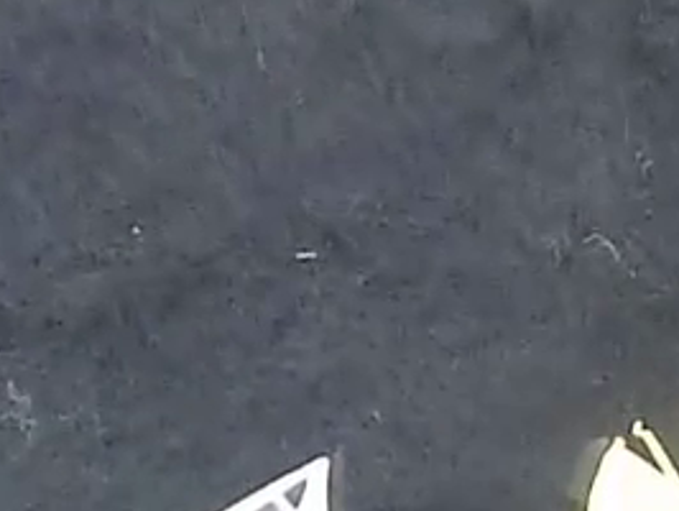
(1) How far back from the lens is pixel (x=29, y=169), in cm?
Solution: 19.1
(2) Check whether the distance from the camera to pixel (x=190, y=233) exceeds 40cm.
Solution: no
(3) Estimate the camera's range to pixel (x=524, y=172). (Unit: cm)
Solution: 19.2
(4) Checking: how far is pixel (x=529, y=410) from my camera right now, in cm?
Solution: 17.6
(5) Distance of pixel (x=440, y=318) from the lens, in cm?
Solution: 18.2
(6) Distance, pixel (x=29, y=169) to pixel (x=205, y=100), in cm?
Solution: 3.0
